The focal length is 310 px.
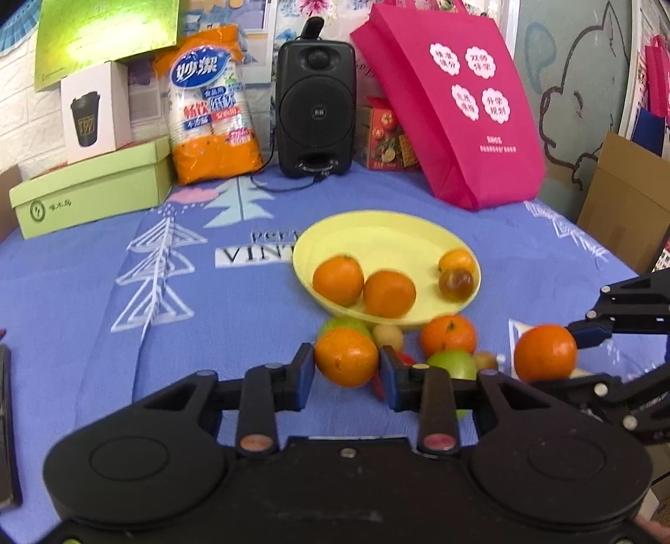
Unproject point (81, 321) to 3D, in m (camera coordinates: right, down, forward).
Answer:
(-0.242, 0.041, 0.207)

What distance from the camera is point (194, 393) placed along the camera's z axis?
0.08 meters

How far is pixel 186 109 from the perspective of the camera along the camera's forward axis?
0.39m

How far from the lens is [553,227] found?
1.434 ft

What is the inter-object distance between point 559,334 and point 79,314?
375 millimetres

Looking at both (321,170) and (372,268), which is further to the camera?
(321,170)

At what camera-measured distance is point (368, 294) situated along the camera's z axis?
0.24 metres

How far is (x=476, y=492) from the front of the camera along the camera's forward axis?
0.04m

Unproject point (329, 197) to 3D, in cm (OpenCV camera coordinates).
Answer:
(-2.4, -11.2, 43.5)

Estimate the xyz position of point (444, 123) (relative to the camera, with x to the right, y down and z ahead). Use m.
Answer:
(0.147, -0.227, 0.409)

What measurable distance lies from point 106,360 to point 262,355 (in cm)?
12.7

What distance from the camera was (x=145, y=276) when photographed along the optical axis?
0.26 meters

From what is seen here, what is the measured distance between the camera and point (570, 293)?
0.29m

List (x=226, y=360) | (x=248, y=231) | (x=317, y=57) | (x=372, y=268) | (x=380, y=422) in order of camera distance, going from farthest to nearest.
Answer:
(x=317, y=57)
(x=248, y=231)
(x=372, y=268)
(x=226, y=360)
(x=380, y=422)

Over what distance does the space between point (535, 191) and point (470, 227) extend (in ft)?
0.86

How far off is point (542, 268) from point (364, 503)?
1.268 feet

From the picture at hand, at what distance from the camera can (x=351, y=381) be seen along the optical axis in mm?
140

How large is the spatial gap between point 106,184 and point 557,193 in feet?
4.21

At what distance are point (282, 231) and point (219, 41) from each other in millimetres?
373

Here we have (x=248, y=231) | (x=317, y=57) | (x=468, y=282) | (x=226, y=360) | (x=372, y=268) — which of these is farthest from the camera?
(x=317, y=57)

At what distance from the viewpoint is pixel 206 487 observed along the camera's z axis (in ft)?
0.14

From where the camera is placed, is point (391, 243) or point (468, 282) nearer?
point (468, 282)

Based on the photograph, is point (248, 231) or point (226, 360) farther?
point (248, 231)
